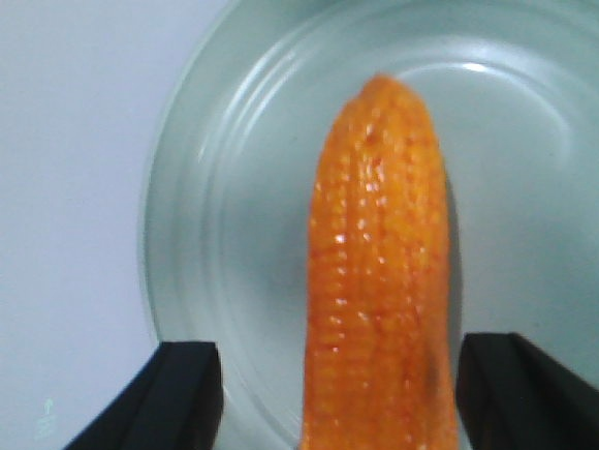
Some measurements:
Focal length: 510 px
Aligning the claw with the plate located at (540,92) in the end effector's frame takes 6.1 cm right and 5.7 cm up.
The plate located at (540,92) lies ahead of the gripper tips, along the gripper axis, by 6.3 cm.
